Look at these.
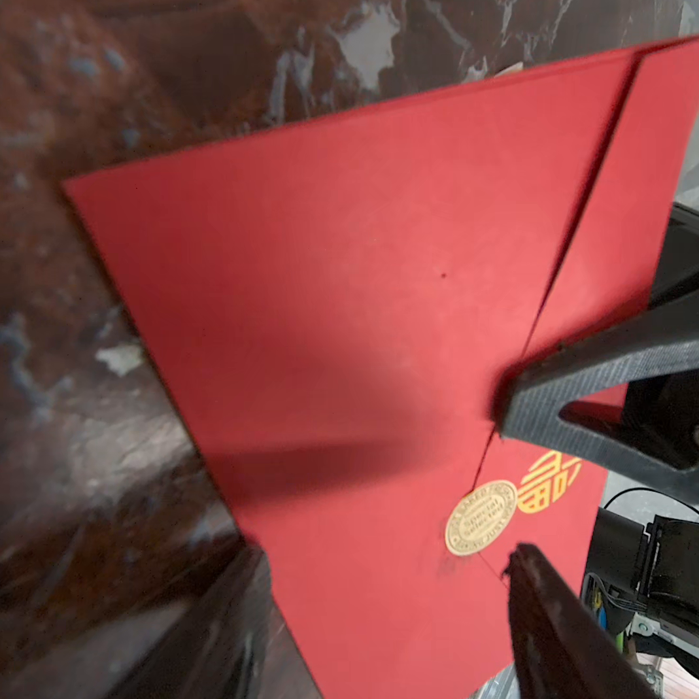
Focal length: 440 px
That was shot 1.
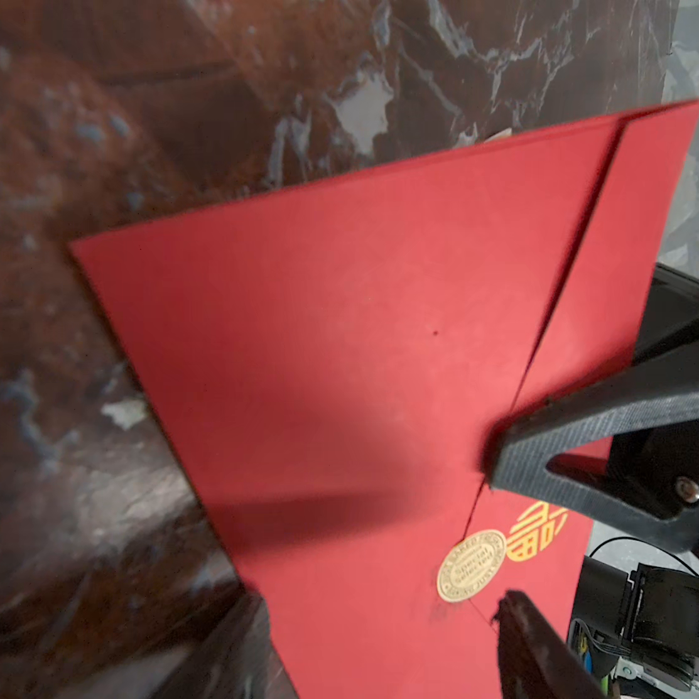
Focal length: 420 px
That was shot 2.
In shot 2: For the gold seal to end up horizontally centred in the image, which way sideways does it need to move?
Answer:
Left.
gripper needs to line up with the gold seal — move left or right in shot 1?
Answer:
Right.
